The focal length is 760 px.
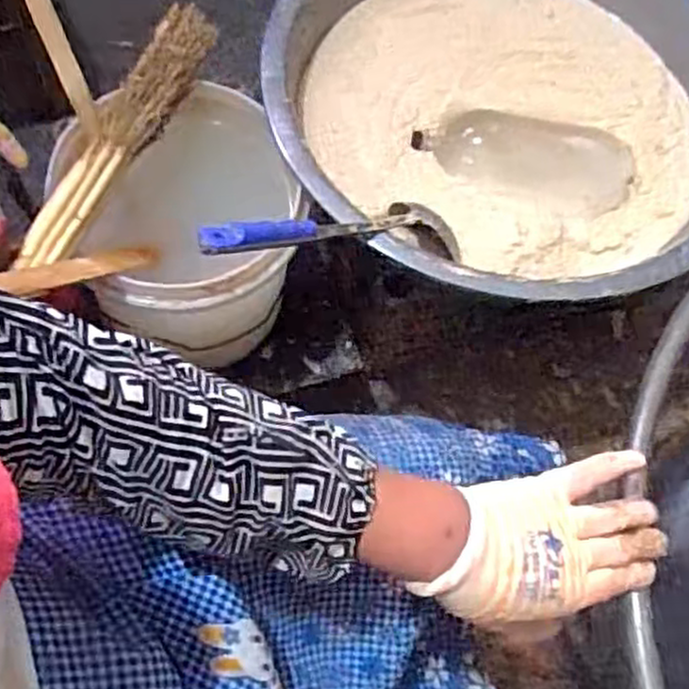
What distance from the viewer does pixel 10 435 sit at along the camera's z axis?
30.8 centimetres

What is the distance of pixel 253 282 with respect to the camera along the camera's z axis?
74.1 cm

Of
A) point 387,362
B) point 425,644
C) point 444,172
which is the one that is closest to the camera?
point 425,644

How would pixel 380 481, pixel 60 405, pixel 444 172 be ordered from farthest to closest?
pixel 444 172 > pixel 380 481 > pixel 60 405

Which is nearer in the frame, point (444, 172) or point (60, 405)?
point (60, 405)

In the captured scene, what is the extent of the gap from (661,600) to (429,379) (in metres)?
0.477

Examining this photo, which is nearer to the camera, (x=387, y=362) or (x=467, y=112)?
(x=467, y=112)

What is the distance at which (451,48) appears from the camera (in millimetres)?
918

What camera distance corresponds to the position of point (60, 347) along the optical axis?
328mm

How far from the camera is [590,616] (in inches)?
35.88

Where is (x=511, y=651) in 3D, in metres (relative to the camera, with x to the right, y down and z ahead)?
(0.205, 0.381, 0.936)

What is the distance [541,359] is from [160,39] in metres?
0.645

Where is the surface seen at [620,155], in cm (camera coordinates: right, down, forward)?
(30.5, -20.9, 87.2)

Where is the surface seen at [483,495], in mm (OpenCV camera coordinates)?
(83, 91, 456)

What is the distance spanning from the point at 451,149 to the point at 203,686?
0.629 metres

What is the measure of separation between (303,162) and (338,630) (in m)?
0.454

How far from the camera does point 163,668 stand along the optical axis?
433 mm

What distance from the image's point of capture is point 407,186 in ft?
2.772

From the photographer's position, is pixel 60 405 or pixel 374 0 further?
pixel 374 0

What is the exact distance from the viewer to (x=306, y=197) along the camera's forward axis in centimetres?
77.4

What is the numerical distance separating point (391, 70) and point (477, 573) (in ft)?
2.149

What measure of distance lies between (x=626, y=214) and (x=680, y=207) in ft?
0.188

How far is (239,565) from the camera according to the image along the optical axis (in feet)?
1.522
